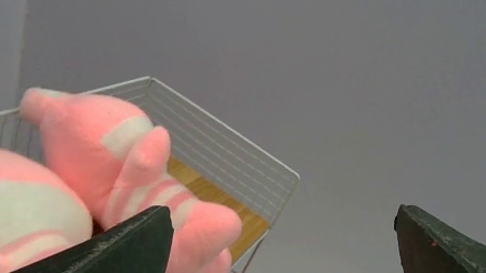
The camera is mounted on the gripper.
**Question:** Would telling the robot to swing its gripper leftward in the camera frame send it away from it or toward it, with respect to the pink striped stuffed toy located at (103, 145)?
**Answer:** toward it

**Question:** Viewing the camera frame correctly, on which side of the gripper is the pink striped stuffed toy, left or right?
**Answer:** left

